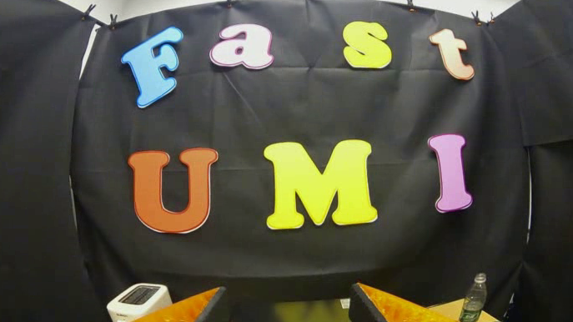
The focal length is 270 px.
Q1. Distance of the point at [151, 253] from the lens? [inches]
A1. 27 inches

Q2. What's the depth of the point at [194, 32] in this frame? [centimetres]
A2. 83 centimetres

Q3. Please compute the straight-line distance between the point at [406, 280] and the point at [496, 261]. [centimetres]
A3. 38 centimetres

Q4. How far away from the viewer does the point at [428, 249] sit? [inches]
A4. 28 inches

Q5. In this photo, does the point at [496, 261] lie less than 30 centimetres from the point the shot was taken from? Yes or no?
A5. No

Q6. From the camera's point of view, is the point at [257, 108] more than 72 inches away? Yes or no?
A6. No

